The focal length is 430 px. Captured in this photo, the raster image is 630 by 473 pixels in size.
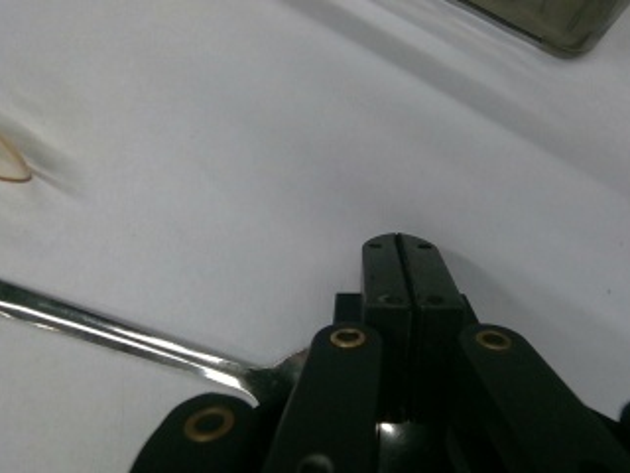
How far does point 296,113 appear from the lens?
125 millimetres

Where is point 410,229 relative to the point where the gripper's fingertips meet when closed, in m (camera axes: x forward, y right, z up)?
(0.002, 0.007, 0.008)

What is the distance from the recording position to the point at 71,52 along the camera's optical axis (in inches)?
5.29

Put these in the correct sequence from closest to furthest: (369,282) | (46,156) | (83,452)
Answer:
(369,282)
(83,452)
(46,156)

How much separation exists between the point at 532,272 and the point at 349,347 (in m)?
0.066

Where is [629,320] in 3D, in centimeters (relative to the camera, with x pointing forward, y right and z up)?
(10.2, 8.0, -2.1)

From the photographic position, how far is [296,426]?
0.172 ft

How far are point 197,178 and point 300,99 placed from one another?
0.037 meters

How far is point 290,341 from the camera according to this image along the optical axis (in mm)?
108

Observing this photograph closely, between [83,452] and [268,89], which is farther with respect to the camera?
[268,89]

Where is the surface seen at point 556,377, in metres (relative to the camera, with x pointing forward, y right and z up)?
(0.058, 0.034, -0.020)

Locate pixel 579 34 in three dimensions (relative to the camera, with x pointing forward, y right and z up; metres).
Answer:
(0.116, 0.076, 0.058)

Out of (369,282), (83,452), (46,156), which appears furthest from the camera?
(46,156)

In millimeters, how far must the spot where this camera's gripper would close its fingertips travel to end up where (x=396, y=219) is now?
12

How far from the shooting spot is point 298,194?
118 millimetres

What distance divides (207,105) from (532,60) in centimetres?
9.8

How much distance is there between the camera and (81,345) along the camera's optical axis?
0.111 metres

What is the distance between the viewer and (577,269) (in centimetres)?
10.7

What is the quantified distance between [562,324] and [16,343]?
0.137m

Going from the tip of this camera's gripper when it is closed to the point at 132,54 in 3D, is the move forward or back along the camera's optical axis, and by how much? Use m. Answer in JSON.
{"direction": "forward", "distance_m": 0.022}

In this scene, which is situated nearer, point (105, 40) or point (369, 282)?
point (369, 282)

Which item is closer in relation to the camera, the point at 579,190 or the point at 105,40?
the point at 579,190

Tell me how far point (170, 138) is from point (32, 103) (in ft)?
0.139

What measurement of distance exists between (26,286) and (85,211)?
24mm

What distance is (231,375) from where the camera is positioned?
107mm

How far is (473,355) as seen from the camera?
0.209ft

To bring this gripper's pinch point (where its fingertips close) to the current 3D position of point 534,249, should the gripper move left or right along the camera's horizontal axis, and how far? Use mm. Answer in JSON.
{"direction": "right", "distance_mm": 40}
